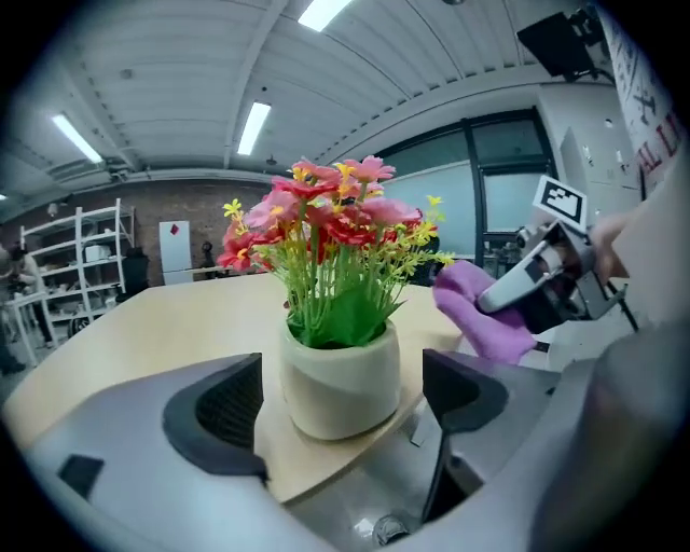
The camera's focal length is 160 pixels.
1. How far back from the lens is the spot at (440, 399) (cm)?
around 10.1cm
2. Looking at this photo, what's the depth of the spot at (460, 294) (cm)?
around 16.5cm
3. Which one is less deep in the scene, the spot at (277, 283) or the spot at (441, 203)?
the spot at (277, 283)
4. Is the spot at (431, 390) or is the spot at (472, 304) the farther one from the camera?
the spot at (472, 304)
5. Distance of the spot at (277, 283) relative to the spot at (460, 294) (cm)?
around 68.5cm
